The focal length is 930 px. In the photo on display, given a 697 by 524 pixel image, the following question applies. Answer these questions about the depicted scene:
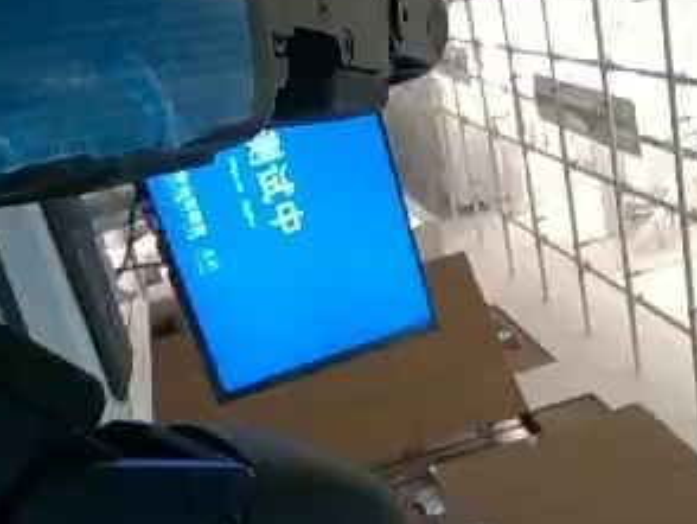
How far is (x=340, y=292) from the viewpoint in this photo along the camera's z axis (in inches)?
51.92

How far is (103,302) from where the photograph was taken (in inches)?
47.48

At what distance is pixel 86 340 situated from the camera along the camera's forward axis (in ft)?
3.746

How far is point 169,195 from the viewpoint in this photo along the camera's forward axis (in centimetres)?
123.7

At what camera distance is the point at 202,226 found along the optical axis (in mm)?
1255

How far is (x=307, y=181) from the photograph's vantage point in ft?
4.171

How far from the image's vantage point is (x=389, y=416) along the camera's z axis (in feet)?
11.512

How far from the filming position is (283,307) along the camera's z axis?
1307 mm
